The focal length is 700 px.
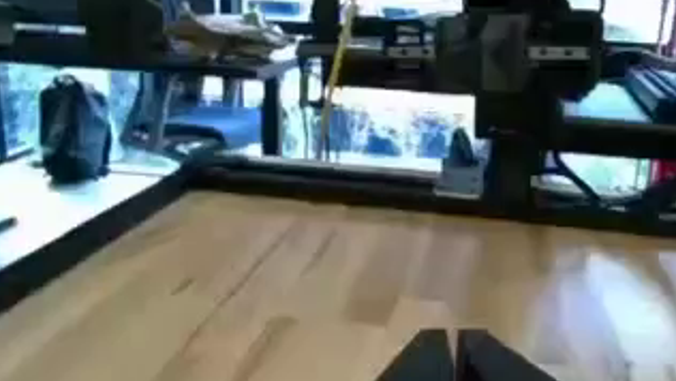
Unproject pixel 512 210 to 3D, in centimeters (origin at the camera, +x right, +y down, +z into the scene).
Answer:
(18.5, 2.2, 72.3)

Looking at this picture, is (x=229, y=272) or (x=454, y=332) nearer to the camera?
(x=454, y=332)

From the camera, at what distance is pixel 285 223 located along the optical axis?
27.21 inches

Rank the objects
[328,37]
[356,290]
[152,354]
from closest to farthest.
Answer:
1. [152,354]
2. [356,290]
3. [328,37]

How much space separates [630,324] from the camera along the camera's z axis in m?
0.494

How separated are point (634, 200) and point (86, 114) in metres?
3.183

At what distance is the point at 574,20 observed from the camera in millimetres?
548

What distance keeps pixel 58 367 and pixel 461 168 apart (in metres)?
0.507

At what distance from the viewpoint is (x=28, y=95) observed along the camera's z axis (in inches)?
139.80

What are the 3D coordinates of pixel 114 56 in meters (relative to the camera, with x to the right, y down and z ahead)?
(-0.642, -0.383, 2.092)

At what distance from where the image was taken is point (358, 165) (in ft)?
2.784

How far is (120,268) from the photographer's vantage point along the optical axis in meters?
0.581

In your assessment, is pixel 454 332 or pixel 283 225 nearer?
pixel 454 332

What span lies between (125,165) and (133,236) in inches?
121.03

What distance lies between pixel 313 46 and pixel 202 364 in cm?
84.5

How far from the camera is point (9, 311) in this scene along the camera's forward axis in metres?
0.503

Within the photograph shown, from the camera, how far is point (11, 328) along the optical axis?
1.572ft

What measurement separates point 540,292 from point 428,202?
0.218 meters

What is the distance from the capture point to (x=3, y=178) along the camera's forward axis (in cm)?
355.5

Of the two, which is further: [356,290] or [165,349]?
[356,290]

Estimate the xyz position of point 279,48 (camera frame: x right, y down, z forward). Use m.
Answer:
(-0.162, -0.401, 2.027)

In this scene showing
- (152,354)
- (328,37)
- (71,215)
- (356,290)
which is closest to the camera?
(152,354)

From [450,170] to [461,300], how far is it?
11.37 inches
